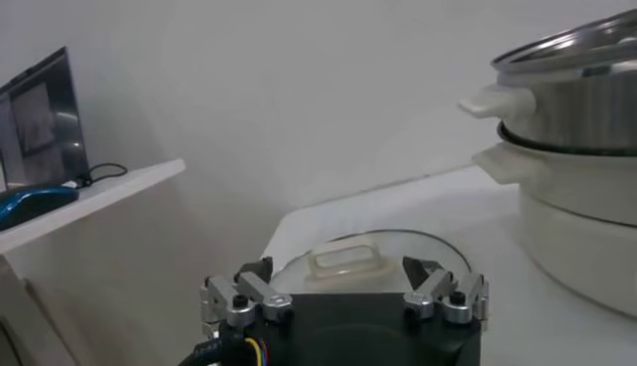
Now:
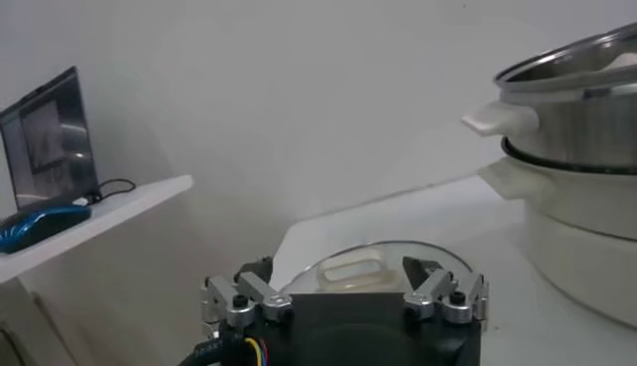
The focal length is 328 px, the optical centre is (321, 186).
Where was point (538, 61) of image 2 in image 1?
[539, 46]
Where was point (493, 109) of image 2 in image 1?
[489, 92]
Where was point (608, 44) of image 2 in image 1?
[610, 30]
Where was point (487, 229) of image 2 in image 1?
[481, 218]
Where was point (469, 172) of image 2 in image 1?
[465, 163]
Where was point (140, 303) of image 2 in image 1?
[133, 291]
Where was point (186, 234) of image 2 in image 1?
[180, 221]
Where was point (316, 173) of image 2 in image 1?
[311, 161]
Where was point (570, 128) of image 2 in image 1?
[568, 109]
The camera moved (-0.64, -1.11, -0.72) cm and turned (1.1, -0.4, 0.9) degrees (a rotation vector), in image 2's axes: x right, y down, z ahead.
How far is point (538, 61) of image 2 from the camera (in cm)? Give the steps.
Match in image 1: (539, 46)
Lens distortion: small
With the camera's turn undone = (539, 46) rotated by (-1.1, 0.4, -0.9) degrees = (538, 49)
Parallax in y = 49 - 61 = -12 px
Pixels from centre = 49 - 186 = -137 px
Depth = (focal length * move down - pixels from centre * move ahead) / parallax = (328 * (-1.11) - (-137) * (-0.72)) / (-12) = (-364.08 - 98.64) / (-12) = -462.72 / (-12) = 38.6 cm
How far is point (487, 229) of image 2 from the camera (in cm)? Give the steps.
Match in image 1: (481, 218)
Lens distortion: small
With the camera's turn undone = (481, 218) rotated by (-1.1, 0.4, -0.9) degrees = (485, 222)
Parallax in y = 222 - 229 = -7 px, too small to triangulate
Depth: about 48.9 cm
